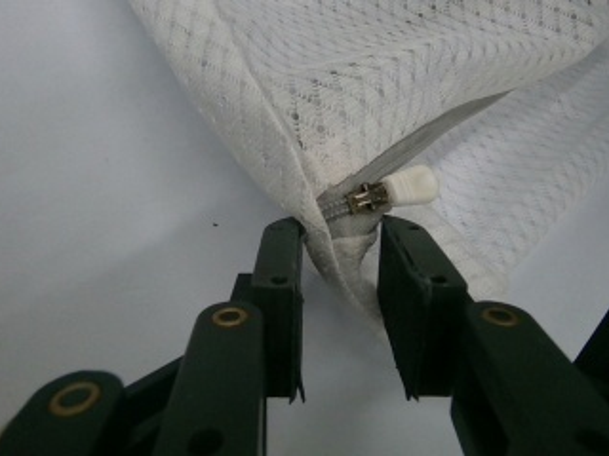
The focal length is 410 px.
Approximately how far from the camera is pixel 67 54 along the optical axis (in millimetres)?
144

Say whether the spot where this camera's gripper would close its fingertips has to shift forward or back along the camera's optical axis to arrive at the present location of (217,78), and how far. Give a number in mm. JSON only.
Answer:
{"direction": "back", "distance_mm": 19}

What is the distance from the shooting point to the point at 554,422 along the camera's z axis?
47 mm

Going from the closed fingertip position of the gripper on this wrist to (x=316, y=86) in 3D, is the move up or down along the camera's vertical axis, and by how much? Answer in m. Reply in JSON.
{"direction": "up", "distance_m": 0.040}

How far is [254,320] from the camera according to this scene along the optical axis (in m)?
0.067

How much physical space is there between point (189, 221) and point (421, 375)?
0.088 meters

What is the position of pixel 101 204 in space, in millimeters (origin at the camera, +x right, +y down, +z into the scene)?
(-63, -7, 127)

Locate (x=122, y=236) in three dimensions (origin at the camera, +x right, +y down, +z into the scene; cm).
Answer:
(-5.6, 0.3, 12.5)

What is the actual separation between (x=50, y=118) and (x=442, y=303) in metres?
0.134

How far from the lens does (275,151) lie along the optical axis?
0.295ft

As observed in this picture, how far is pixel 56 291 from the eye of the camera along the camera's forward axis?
0.116m

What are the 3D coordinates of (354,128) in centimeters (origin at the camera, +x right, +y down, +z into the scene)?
(1.2, -2.3, 9.6)

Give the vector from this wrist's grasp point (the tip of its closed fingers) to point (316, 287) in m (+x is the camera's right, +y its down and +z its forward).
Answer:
(-0.004, 0.011, 0.016)

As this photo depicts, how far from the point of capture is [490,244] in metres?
0.153

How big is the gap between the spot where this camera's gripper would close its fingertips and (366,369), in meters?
0.040

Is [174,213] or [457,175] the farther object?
[457,175]

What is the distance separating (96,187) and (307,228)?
7.7cm

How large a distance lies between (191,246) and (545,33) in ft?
0.491

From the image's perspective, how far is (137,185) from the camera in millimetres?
132

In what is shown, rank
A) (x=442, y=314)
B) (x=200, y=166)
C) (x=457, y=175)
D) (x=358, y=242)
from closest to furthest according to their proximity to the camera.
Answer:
(x=442, y=314) < (x=358, y=242) < (x=200, y=166) < (x=457, y=175)

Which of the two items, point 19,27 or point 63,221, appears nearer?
point 63,221

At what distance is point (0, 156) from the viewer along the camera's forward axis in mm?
126

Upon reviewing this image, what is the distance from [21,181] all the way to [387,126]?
0.360 ft

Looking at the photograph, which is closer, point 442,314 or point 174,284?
point 442,314

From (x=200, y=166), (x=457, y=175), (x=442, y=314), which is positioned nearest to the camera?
(x=442, y=314)

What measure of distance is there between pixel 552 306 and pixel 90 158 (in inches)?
6.61

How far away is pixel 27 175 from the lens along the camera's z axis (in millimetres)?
126
